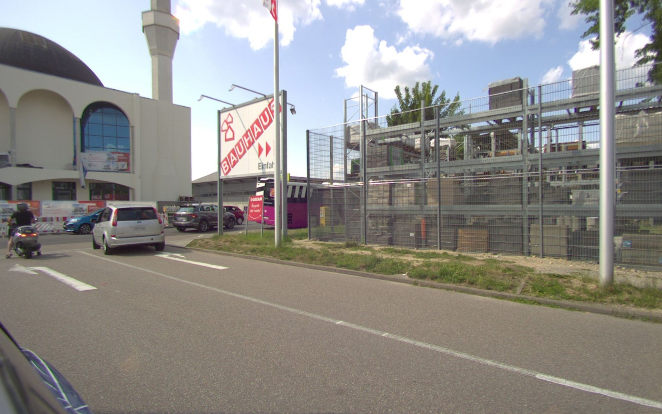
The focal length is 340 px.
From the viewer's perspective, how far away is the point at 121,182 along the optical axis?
3134 centimetres

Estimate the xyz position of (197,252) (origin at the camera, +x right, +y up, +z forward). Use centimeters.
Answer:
(-435, -154, 1164)

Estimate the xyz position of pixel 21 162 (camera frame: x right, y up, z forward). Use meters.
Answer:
(-24.25, 3.33, 27.37)

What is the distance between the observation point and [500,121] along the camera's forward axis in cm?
1011

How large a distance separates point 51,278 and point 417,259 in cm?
821

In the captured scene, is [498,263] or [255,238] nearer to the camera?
[498,263]

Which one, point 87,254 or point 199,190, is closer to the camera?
point 87,254

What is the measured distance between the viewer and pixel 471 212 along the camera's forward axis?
9672 millimetres

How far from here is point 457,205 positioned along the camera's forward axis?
9.81 m

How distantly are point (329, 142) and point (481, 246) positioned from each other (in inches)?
273

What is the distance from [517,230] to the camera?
29.1 ft

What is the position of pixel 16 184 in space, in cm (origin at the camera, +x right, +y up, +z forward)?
(-2326, 156, 2581)

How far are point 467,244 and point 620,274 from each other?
3.65m

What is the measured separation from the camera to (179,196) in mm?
36030

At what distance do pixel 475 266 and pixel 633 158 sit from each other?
504 centimetres

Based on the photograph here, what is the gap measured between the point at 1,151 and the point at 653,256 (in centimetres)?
3792

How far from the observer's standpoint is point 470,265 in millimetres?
7466

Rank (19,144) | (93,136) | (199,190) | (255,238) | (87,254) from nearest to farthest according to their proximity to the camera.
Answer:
(87,254)
(255,238)
(19,144)
(93,136)
(199,190)

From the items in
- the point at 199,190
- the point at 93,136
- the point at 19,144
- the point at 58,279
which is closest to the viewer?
the point at 58,279

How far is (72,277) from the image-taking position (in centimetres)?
756

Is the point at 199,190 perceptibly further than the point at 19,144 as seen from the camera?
Yes

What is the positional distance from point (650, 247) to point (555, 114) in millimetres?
3897

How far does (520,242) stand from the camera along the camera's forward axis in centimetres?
892
